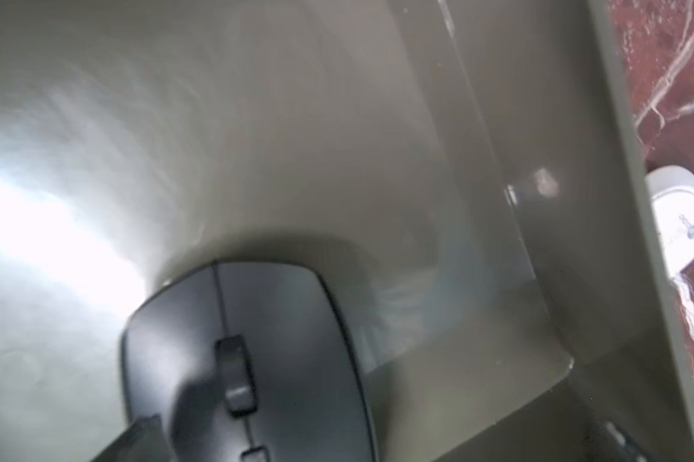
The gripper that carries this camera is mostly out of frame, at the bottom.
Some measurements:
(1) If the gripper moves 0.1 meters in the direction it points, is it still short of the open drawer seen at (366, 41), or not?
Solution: No
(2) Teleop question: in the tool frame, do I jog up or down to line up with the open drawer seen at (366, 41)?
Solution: Up
